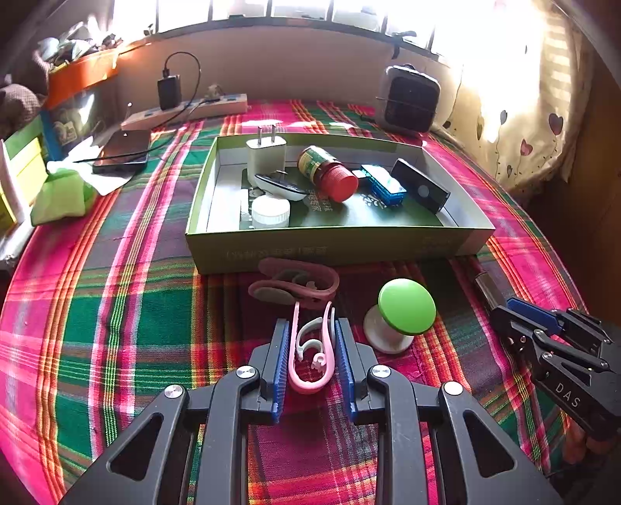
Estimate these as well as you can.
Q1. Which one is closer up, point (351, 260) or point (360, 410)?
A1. point (360, 410)

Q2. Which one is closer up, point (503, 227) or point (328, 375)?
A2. point (328, 375)

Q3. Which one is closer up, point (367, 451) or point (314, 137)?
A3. point (367, 451)

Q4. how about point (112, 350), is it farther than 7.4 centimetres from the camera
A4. yep

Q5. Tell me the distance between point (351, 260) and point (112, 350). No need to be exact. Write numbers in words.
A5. seventeen centimetres

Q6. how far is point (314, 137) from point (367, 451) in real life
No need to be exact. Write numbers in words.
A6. twenty-six centimetres

